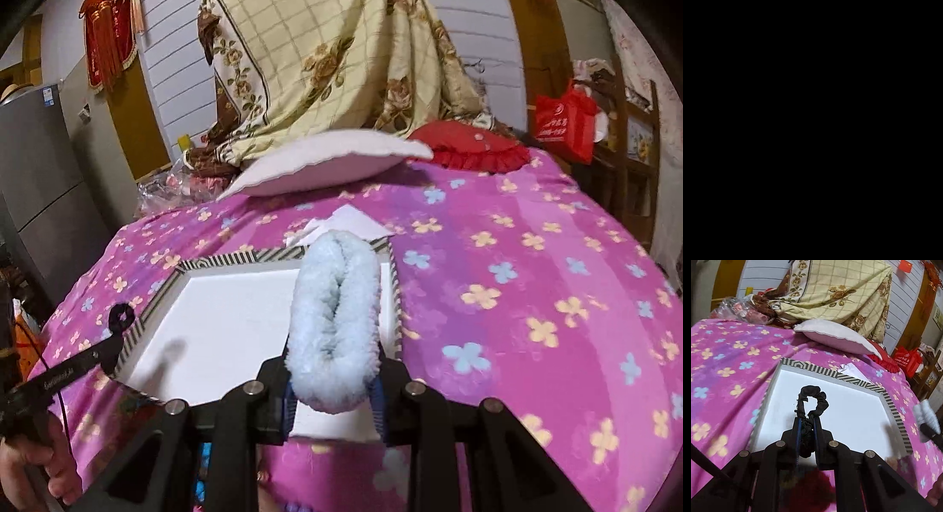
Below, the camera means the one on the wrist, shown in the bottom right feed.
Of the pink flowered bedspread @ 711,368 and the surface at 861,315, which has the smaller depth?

pink flowered bedspread @ 711,368

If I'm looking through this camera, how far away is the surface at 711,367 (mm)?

208

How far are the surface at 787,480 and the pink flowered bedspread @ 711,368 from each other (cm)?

29.4

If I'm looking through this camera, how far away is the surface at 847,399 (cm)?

29.4

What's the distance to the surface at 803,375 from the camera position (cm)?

30.2

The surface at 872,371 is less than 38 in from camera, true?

yes

